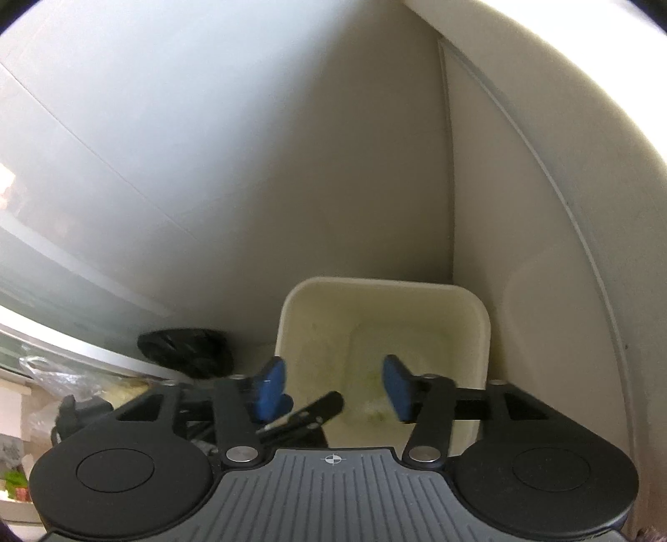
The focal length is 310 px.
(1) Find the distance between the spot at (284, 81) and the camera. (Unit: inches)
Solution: Looks like 9 in.
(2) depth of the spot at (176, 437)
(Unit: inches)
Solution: Roughly 2 in from the viewpoint.
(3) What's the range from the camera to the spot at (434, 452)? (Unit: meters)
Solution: It's about 0.06 m away.
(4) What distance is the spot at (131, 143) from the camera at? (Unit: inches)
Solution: It's 11 in away.
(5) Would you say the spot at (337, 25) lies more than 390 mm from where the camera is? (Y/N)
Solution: N
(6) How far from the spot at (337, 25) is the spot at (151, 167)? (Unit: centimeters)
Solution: Estimated: 27 cm.
